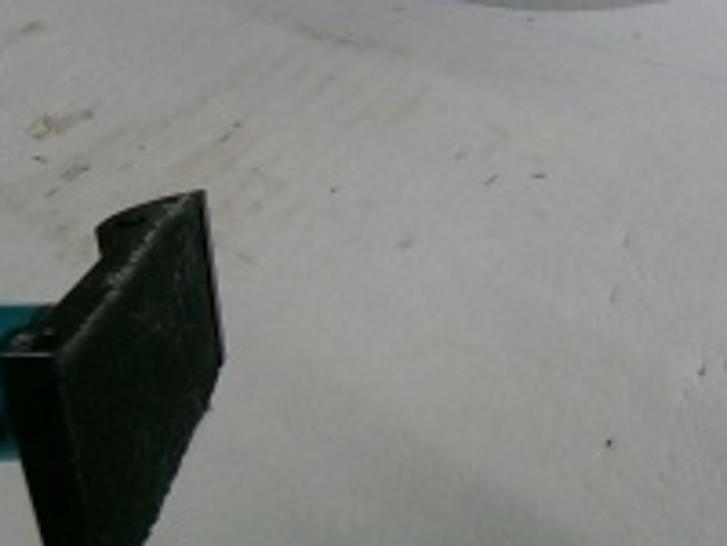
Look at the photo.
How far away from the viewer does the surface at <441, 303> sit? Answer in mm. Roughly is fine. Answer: 189
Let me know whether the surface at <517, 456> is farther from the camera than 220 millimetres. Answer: no
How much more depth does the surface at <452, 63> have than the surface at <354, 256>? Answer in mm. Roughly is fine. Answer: 58
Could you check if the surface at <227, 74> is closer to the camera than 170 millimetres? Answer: no
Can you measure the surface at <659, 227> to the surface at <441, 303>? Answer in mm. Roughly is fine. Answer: 60
